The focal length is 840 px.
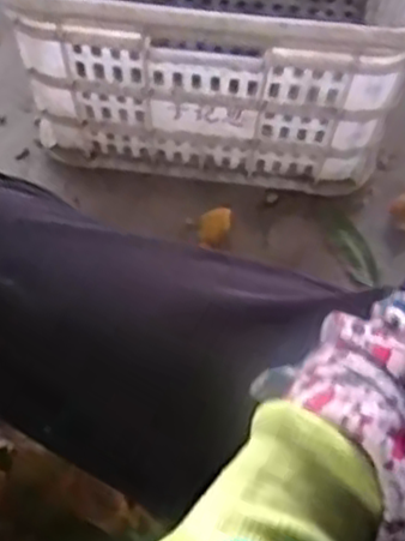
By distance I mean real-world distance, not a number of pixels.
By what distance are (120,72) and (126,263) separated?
375 millimetres

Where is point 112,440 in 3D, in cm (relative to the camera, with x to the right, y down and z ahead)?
(-4.0, 7.5, 37.9)

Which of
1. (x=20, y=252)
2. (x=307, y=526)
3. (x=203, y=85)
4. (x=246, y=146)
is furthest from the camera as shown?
(x=246, y=146)

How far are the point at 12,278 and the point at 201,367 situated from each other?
0.091m

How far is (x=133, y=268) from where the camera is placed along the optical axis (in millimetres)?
381

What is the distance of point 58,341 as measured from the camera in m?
0.368

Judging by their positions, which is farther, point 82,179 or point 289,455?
point 82,179

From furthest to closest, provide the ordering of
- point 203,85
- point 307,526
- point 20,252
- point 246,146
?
point 246,146, point 203,85, point 20,252, point 307,526

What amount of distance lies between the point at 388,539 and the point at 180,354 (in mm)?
135

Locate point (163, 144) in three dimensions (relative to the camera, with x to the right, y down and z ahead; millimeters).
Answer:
(-39, -127, 831)

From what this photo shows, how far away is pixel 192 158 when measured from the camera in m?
0.847

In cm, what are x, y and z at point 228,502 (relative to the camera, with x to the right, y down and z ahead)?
(0.8, 6.9, 25.9)

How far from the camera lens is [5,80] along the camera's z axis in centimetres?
90.6

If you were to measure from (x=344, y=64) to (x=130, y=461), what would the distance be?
1.281 ft

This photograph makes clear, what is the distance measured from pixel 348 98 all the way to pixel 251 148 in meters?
0.131

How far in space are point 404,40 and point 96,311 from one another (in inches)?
14.22

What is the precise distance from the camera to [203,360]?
37.4 centimetres

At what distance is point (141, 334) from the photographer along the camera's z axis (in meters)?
0.373

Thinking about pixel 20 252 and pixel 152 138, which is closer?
pixel 20 252

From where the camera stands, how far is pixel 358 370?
0.276 metres

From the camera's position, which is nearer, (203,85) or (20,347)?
(20,347)

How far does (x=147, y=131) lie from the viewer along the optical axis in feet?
2.658

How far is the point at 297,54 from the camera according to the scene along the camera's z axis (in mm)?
640
